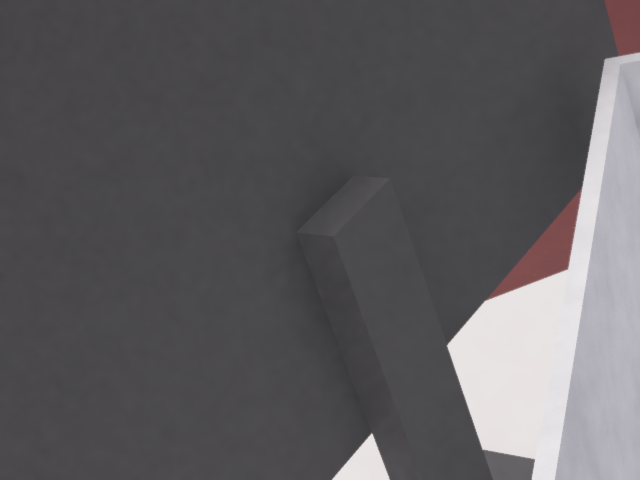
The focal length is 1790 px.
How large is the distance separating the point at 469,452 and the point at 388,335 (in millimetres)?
111

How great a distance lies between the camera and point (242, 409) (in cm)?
91.5

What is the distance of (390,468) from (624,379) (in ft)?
0.46

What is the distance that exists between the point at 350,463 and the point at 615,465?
13.15 inches

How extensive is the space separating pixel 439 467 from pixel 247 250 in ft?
0.63

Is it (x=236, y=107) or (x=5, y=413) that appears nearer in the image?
(x=5, y=413)

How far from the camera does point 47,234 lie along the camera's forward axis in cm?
80.2

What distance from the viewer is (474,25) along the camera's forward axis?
104.8 cm

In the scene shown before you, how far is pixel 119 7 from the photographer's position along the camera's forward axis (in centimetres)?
82.6

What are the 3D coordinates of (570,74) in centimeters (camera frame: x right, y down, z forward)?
(15.9, -10.5, 113.5)

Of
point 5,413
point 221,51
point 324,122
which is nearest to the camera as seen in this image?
point 5,413

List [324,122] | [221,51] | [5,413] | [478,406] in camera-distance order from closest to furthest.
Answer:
1. [5,413]
2. [221,51]
3. [324,122]
4. [478,406]

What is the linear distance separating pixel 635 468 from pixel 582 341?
11.5 centimetres

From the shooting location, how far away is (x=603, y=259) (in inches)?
38.30

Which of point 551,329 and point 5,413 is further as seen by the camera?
point 551,329

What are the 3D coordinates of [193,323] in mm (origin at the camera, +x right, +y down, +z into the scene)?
(-62, 41, 882)

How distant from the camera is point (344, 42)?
0.96 meters

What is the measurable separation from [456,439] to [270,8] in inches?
10.94

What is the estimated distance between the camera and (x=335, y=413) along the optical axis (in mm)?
975

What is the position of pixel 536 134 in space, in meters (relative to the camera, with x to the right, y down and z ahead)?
(0.134, -0.066, 1.110)

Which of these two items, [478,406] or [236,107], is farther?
[478,406]

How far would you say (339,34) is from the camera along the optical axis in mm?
952

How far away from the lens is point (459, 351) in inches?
51.19
